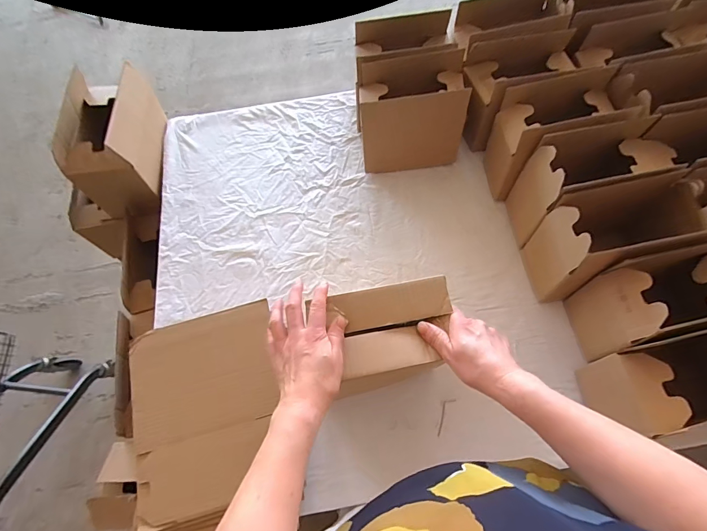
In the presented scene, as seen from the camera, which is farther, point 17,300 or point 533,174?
point 17,300

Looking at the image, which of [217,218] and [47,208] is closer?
[217,218]

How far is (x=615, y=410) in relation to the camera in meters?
0.501

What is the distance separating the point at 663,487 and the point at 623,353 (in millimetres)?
239

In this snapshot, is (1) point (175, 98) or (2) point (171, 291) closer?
(2) point (171, 291)

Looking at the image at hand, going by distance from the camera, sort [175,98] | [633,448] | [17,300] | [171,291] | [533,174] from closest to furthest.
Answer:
[633,448]
[533,174]
[171,291]
[17,300]
[175,98]

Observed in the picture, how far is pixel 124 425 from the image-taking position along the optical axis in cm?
64.8

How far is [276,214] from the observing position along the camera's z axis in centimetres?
77.2

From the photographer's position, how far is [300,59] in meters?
1.997

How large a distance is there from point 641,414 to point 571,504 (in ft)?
0.728

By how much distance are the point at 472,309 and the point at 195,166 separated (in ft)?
2.150

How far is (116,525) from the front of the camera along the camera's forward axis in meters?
0.604

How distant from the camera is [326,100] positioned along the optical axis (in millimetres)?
890

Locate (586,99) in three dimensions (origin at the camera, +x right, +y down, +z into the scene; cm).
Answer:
(41.5, -29.7, 67.1)

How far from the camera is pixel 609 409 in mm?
508

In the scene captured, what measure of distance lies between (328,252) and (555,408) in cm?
47.3

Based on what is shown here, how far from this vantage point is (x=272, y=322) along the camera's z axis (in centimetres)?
47.6

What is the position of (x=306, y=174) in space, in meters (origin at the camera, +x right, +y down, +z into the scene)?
(-0.100, -0.195, 0.808)

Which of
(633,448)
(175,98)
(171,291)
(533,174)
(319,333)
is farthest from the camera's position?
(175,98)

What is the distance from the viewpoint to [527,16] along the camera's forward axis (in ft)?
2.591

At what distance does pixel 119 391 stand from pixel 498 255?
2.344ft

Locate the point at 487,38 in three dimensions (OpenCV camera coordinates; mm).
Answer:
(241, -410, 680)

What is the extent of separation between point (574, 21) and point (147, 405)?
1008mm
